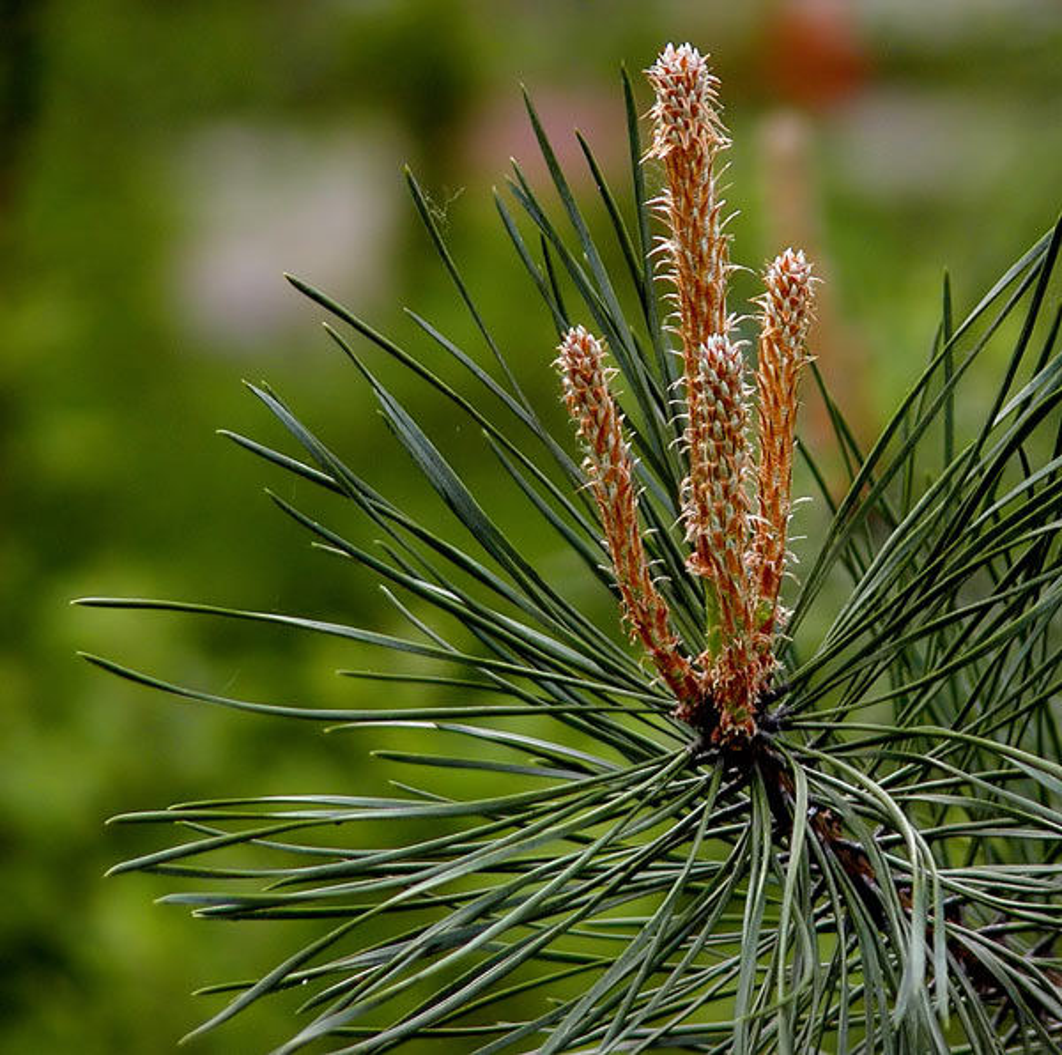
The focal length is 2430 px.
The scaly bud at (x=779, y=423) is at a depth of 33.0 cm.
